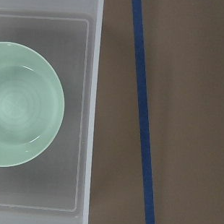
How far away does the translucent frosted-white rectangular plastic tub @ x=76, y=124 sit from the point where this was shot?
36.3cm.
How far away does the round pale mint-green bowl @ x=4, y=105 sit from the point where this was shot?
36.0cm.
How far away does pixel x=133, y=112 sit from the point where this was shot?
36.4cm.
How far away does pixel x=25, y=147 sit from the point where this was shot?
35.1cm.
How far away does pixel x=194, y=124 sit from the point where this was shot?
36.5cm.
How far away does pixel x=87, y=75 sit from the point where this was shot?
36.3cm.
